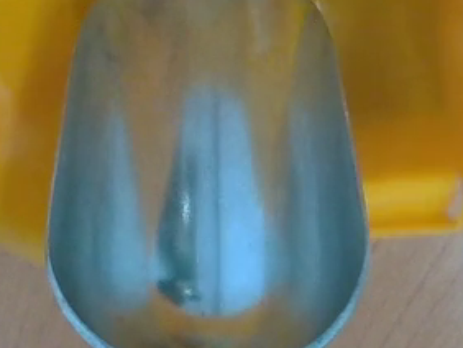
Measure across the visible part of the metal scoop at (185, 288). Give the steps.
True size ≈ 5.1 cm
Edge pixels: (55, 288), (358, 288)
Size in pixels = 358 − 55 = 303 px
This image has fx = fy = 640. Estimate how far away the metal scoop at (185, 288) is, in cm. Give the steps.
Distance = focal length × true size / size in pixels = 640 × 5.1 / 303 = 10.8 cm
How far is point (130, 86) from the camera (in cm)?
13.4
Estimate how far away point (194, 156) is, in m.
0.125
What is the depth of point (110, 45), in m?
0.141
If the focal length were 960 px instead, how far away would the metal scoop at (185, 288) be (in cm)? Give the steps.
Distance = focal length × true size / size in pixels = 960 × 5.1 / 303 = 16.2 cm
